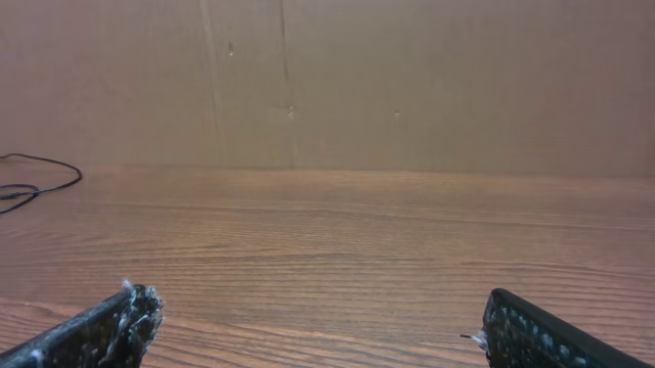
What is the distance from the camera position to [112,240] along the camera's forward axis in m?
0.457

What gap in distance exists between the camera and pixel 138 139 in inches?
27.24

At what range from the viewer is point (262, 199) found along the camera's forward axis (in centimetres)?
54.7

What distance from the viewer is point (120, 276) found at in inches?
15.33

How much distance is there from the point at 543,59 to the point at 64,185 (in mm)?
875

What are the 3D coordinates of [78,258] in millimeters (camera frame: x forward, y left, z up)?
(424, 318, -97)

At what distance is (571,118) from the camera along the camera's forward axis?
1.788 ft

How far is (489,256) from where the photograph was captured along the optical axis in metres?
0.392

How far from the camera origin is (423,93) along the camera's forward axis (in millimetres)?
566

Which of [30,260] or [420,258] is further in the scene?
[30,260]

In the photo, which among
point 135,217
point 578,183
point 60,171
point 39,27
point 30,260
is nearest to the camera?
point 30,260

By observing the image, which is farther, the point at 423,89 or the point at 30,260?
the point at 423,89

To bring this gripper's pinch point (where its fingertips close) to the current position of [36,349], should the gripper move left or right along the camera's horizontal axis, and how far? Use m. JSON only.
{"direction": "left", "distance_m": 0.052}

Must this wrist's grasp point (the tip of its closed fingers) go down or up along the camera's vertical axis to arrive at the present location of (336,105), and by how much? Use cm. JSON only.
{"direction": "up", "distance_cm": 17.3}

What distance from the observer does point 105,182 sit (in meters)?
0.640

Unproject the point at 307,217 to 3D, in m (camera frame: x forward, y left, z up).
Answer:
(0.490, 0.025, -0.051)

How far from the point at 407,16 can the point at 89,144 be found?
0.695m

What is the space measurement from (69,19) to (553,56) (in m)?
0.844

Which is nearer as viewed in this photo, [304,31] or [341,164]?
[304,31]

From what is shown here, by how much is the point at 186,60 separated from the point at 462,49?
48.0 cm

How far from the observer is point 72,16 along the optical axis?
0.606 metres

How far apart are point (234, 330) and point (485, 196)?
41.8 centimetres

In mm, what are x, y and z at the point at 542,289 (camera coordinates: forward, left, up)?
(340, -226, -111)

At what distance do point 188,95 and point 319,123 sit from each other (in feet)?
0.849

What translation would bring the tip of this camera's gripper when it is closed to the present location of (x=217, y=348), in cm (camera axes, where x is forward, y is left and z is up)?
(20.1, 9.6, -11.4)

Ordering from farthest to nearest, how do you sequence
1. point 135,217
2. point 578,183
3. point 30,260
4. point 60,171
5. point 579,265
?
point 60,171, point 578,183, point 135,217, point 30,260, point 579,265

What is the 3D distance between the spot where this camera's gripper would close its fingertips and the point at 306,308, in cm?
25.7
